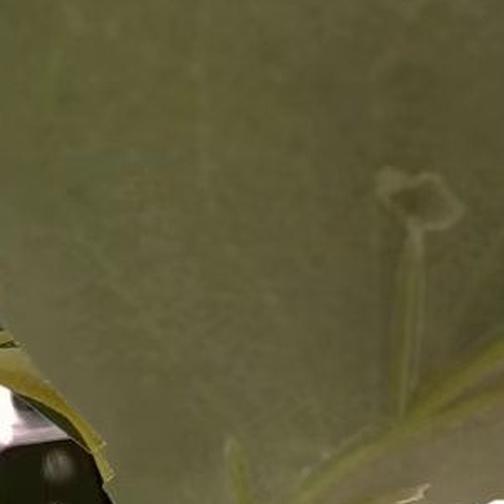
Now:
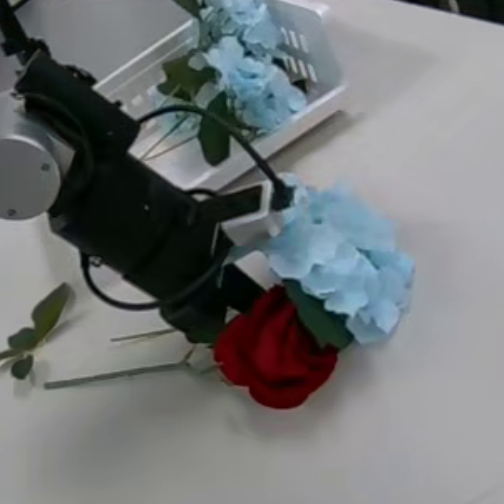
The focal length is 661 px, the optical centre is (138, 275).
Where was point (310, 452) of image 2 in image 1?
out of view
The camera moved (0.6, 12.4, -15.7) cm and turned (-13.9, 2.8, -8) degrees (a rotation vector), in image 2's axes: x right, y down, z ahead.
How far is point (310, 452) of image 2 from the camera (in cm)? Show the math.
Match in image 1: out of view, so can't triangulate
Depth by eye: about 46.9 cm
